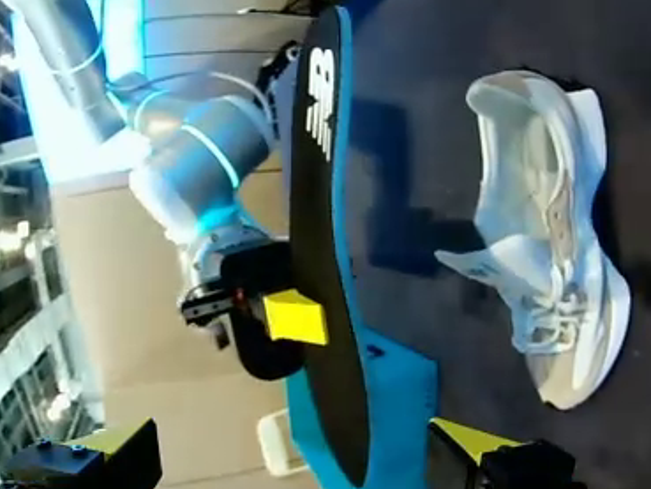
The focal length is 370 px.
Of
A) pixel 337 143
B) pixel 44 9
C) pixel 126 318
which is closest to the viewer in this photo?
pixel 337 143

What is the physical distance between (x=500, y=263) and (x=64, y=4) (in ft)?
1.942

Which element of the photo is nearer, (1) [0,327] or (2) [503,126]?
(2) [503,126]

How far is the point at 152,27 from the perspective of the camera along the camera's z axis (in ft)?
5.863

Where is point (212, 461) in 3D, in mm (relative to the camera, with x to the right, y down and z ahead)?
(-737, 1436, 2099)

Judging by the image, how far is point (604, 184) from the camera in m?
0.258

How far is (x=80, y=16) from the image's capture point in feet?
1.279

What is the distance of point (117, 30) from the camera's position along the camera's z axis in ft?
4.425

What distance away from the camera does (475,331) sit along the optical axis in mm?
435

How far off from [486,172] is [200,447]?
2535mm

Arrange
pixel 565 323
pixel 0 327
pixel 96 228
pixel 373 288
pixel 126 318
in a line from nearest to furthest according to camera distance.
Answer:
pixel 565 323, pixel 373 288, pixel 96 228, pixel 126 318, pixel 0 327

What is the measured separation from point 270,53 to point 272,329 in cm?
228.9

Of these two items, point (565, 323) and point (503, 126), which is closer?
point (565, 323)

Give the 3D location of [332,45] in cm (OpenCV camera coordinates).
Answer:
(0.5, -8.8, 14.8)

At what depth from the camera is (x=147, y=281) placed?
2.251m

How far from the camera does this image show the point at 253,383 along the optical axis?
8.462 ft

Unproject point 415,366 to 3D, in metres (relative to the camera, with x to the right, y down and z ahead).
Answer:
(0.132, 0.172, 0.507)

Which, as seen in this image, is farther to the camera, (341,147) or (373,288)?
(373,288)

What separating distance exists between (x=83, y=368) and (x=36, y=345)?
3.453 feet

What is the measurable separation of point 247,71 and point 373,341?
199.4 centimetres

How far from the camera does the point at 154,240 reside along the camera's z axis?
2223 millimetres

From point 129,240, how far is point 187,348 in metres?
0.864

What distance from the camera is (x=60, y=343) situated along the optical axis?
5.175m
